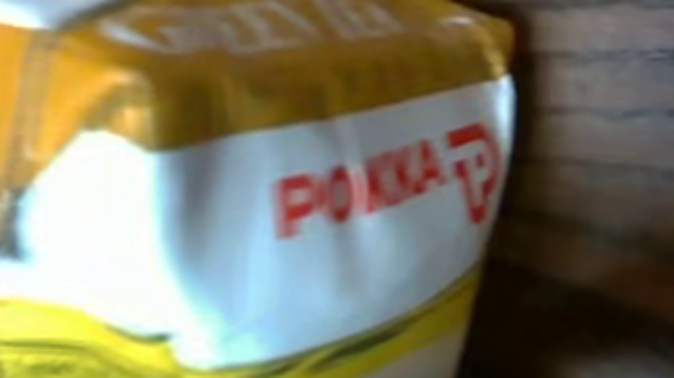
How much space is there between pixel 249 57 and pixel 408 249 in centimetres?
2.2

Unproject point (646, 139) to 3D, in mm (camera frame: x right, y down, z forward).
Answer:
(33, -6, 85)

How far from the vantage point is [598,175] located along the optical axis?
8.9 centimetres

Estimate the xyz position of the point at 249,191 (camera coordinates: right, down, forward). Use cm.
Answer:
(-0.7, 0.0, 5.5)

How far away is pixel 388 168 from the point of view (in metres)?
0.063

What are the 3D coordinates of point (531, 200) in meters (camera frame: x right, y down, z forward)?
(0.023, 0.001, 0.094)

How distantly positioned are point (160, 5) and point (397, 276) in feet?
0.101

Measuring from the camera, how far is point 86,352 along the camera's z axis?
0.058m

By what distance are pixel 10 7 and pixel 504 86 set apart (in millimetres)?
49

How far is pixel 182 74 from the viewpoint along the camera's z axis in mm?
51

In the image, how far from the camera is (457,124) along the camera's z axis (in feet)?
0.231

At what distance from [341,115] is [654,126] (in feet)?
0.137

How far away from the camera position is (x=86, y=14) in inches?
2.13

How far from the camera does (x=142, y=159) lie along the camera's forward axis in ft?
0.163

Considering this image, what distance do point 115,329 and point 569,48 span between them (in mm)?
60

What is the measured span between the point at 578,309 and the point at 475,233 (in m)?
0.029

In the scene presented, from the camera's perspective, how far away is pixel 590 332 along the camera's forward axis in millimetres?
95

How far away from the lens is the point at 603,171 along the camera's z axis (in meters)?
0.089
